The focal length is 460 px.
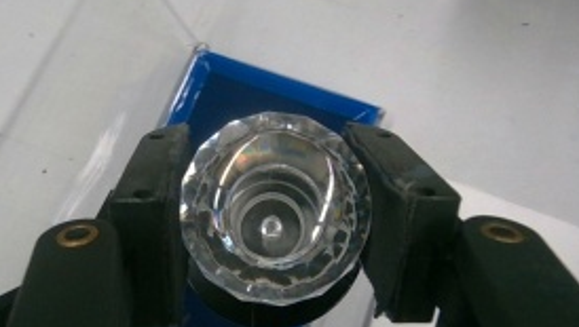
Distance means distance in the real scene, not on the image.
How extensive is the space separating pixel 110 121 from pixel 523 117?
18.7 centimetres

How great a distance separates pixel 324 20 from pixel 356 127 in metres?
0.128

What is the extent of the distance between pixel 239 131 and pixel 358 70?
137 mm

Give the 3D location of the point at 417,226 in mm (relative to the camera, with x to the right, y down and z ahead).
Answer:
(22, 11, 83)

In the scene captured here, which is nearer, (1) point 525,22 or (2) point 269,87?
(2) point 269,87

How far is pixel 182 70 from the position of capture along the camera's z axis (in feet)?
0.707

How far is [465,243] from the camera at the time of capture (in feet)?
0.257

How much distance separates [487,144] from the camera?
0.212 metres

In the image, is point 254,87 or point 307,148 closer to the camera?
point 307,148

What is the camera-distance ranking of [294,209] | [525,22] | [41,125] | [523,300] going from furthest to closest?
[525,22] > [41,125] > [294,209] > [523,300]

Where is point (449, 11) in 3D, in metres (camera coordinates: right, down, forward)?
(0.076, -0.073, 0.234)

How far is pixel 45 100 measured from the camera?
0.678 feet

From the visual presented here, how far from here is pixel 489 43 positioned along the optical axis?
229 mm

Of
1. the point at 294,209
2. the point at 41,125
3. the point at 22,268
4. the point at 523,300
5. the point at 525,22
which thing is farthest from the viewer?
the point at 525,22

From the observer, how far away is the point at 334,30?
0.744ft

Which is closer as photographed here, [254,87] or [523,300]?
[523,300]

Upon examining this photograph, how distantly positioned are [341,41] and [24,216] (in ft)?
0.545

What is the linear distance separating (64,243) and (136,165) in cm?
2.4

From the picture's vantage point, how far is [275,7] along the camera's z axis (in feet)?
0.752

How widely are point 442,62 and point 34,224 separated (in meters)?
0.199

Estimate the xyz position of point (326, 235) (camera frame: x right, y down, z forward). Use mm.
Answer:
(7, 15, 93)

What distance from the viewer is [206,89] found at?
0.196 m

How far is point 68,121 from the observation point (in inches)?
8.03
